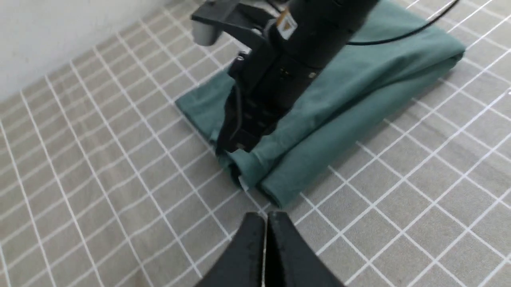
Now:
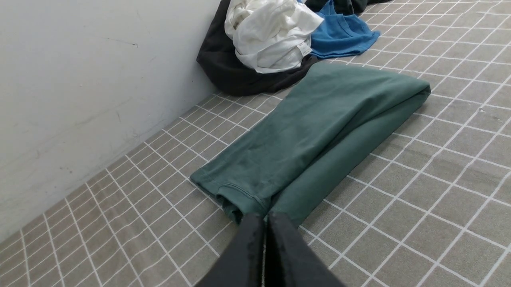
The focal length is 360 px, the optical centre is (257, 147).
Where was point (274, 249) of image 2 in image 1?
on the gripper
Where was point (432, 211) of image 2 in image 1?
[438, 202]
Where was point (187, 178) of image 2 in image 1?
[172, 102]
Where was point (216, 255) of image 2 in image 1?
[205, 208]
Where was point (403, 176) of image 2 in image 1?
[414, 154]
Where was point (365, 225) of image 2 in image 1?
[368, 205]
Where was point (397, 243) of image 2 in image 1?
[399, 231]
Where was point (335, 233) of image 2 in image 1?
[335, 207]
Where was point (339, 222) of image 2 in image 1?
[341, 195]
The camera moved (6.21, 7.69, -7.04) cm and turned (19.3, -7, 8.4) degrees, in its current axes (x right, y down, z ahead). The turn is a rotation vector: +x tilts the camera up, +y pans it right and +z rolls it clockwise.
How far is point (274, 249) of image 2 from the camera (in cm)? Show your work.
Same point in image 1: it moves with the camera, so can't triangulate
Depth by eye ~ 9.2 cm
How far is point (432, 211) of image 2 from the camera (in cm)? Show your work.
Same point in image 1: (438, 202)
Lens distortion: small
Without the rotation = (438, 202) rotated by (-19.3, 7, -8.4) degrees = (539, 310)
Shift in x = 539 - 432 = 107 px
Pixels from centre = 539 - 257 = 282 px
Depth = (focal length * move right - pixels from centre * move ahead) / shift = (360 * 6.21 - 282 * (-7.04)) / 107 = (2235.6 - (-1985.28)) / 107 = 4220.88 / 107 = 39.4 cm
